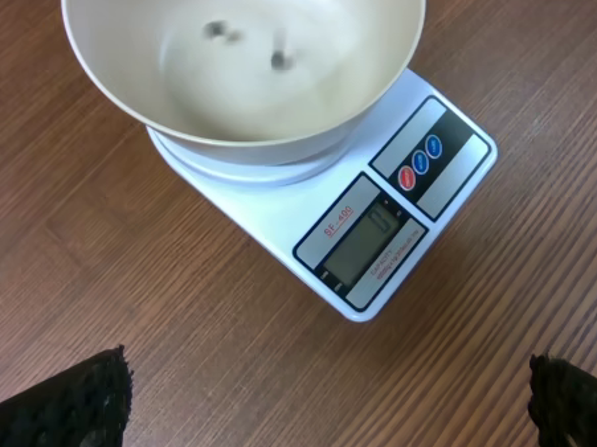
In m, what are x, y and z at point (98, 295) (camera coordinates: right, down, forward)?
(-0.120, 0.044, 0.272)

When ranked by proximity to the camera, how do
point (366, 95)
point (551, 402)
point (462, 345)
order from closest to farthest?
point (551, 402) < point (366, 95) < point (462, 345)

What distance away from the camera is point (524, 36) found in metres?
0.314

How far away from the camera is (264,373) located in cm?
25.8

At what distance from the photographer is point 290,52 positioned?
0.264m

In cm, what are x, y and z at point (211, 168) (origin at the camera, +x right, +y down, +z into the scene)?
(-4.9, -3.1, 25.1)

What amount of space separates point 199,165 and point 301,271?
3.33 inches

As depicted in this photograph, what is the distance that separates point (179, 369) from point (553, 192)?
0.889 feet

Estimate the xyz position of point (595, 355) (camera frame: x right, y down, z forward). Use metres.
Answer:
(0.190, 0.084, 0.256)

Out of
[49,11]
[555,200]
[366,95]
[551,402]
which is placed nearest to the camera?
[551,402]

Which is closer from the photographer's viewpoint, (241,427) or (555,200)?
(241,427)

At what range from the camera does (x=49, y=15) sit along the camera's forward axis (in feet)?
1.061

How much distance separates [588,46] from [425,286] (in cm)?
23.2

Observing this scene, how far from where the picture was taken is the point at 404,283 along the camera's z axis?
269mm

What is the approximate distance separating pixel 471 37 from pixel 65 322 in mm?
339

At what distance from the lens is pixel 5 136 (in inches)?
11.81

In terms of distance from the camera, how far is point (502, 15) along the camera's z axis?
0.319 metres

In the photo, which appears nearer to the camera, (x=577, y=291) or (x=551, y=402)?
(x=551, y=402)

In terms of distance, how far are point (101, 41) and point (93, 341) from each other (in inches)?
6.60

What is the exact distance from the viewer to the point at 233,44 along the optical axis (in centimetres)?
26.4

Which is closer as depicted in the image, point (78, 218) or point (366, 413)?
point (366, 413)

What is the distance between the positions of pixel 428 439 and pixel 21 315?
25.3 cm

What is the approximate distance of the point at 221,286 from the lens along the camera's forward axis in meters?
0.271
